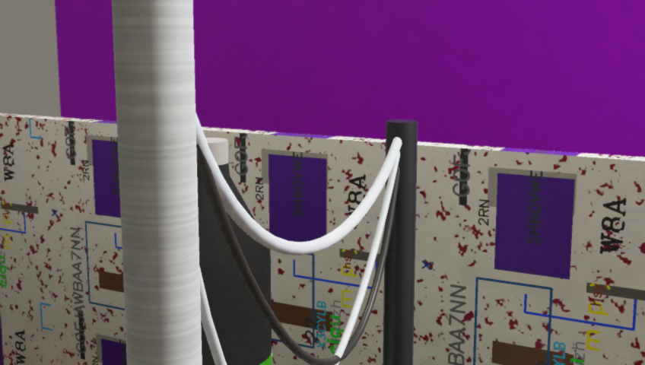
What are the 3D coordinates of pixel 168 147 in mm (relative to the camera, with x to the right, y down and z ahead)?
(-50, -11, 282)

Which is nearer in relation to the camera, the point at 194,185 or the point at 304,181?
the point at 194,185

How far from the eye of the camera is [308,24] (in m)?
4.370

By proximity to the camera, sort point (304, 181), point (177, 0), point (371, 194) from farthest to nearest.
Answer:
point (304, 181) → point (371, 194) → point (177, 0)

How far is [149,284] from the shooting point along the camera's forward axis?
0.948ft

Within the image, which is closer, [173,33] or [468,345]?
[173,33]

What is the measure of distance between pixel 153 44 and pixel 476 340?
0.567 meters

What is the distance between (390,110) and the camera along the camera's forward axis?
4126 mm

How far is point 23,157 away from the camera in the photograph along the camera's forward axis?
1020 mm

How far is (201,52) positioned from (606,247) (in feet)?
14.267

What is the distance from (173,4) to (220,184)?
0.263 feet

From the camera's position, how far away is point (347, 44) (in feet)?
13.883

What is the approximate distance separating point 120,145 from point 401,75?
3.829 m

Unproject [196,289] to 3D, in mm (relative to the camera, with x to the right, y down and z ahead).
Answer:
(-43, 37, 299)

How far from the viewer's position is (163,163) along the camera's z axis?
0.282 m

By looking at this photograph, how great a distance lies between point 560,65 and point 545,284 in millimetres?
2988

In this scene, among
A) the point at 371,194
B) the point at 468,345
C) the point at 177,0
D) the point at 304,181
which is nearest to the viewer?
the point at 177,0

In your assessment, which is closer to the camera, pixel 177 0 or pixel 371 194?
pixel 177 0

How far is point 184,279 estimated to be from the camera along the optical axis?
0.960 feet

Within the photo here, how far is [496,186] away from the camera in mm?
745

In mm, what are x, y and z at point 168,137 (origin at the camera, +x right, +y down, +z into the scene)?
(-50, -15, 282)

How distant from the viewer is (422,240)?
78.7 cm
